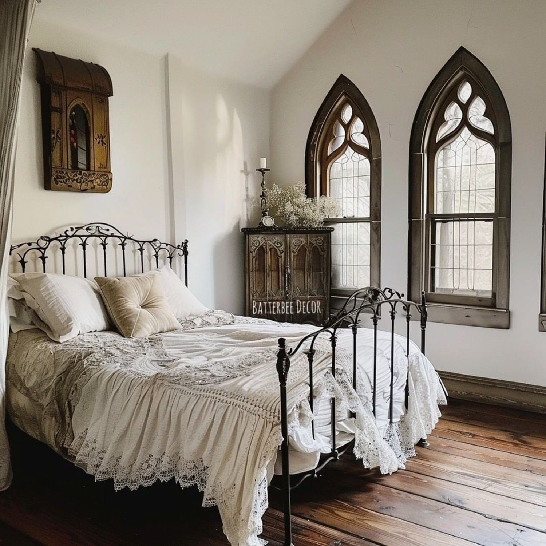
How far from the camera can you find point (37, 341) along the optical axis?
3078 mm

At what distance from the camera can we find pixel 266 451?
210cm

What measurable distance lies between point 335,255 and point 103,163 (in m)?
2.20

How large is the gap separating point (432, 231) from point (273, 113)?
1.90 metres

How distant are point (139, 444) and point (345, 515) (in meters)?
1.01

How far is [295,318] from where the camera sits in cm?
471

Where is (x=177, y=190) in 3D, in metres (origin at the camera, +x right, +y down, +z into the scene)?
(-0.76, -0.65, 4.33)

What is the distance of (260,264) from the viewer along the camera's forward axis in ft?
15.5

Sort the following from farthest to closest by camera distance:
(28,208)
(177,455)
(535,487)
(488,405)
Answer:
(488,405), (28,208), (535,487), (177,455)

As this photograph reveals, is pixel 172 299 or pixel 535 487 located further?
pixel 172 299

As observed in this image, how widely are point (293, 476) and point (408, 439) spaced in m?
0.80

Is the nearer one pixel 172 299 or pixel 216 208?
pixel 172 299

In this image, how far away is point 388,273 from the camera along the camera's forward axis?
454 cm

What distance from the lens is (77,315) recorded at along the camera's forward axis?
321 centimetres

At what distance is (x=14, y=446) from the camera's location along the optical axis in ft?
10.5

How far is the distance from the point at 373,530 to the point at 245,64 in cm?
380

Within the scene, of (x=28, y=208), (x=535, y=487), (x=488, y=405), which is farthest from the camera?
(x=488, y=405)

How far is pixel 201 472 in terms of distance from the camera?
89.4 inches

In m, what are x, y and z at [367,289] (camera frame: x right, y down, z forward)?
(0.61, 0.11, 3.54)

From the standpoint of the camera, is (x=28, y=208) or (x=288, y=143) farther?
(x=288, y=143)

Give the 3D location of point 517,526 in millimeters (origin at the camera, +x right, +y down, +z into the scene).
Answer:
(1090, 1129, 2443)

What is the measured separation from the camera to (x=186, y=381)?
2479mm

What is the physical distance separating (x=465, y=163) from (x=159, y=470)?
3.19 metres
